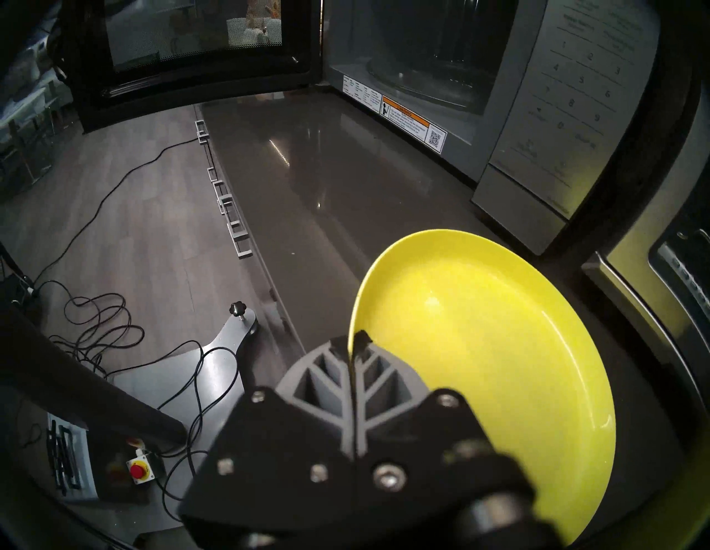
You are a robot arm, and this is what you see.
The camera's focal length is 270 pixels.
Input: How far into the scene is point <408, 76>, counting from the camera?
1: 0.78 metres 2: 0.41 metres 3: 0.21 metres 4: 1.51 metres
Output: 2
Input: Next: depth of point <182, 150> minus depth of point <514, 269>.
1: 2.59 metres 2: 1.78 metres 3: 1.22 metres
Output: 2
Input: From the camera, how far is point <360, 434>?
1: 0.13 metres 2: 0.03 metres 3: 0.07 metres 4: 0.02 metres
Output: 3
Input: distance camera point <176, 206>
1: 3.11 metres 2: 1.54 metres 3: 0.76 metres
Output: 2
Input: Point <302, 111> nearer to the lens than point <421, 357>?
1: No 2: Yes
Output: 1
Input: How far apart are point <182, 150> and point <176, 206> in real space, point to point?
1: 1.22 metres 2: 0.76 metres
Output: 2
